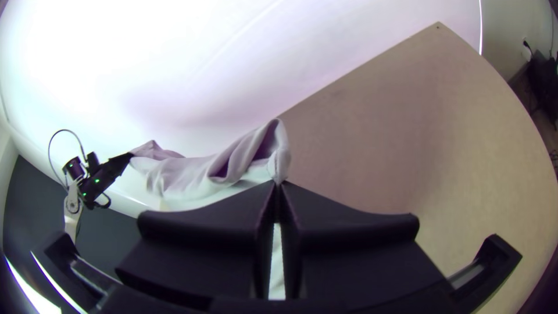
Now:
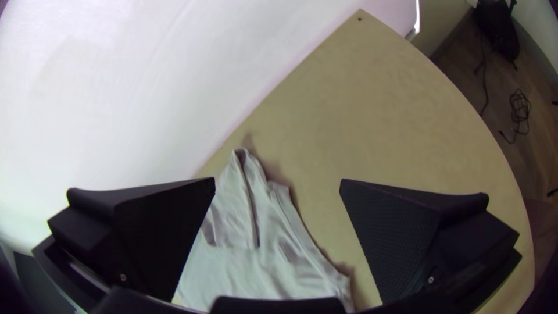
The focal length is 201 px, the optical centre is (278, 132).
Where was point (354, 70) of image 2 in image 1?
[431, 57]
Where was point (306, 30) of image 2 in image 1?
[396, 26]
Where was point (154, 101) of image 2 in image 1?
[266, 33]
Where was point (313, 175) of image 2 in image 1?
[391, 127]
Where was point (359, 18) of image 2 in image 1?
[437, 27]
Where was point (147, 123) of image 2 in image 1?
[249, 52]
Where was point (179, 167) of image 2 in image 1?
[251, 114]
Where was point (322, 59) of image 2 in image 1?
[407, 47]
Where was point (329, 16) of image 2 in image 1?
[414, 21]
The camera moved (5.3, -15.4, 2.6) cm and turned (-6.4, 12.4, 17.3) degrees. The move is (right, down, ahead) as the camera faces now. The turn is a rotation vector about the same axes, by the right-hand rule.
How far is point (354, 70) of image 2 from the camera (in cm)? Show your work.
Match in image 1: (431, 57)
Lens distortion: too large to triangulate
Estimated depth ≈ 28.5 cm
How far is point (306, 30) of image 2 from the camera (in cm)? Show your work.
Match in image 1: (396, 26)
Lens distortion: too large to triangulate
Estimated depth ≈ 33.6 cm
